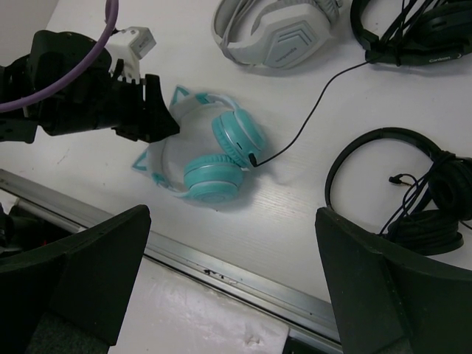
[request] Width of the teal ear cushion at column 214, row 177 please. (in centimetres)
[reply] About 8.1 centimetres.
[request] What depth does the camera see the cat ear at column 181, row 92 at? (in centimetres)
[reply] 51.9 centimetres from the camera.
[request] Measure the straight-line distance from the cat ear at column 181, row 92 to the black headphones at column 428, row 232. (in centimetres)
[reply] Around 42.9 centimetres, point to point.
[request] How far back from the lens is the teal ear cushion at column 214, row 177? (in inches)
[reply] Looks like 15.1 inches.
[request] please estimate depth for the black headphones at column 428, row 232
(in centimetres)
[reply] Close to 29.3 centimetres.
